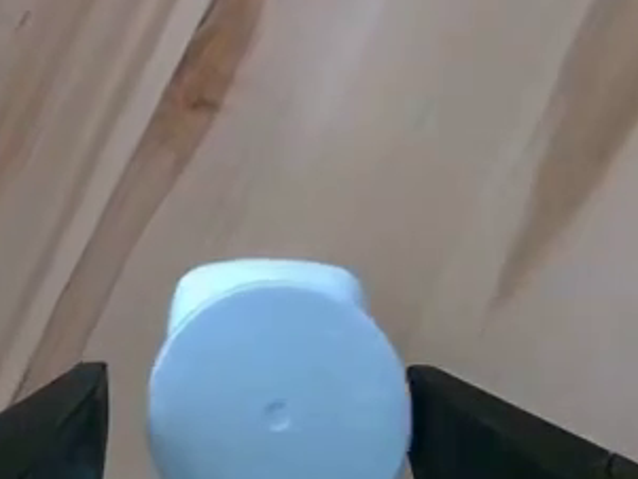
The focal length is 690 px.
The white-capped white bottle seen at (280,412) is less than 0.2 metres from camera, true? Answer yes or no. yes
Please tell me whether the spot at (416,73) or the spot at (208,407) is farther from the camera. the spot at (416,73)
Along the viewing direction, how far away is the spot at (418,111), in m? 0.197 metres
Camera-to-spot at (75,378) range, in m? 0.093 metres
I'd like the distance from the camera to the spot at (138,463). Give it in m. 0.179 metres
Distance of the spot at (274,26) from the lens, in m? 0.195 metres
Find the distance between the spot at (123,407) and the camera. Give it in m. 0.179 metres
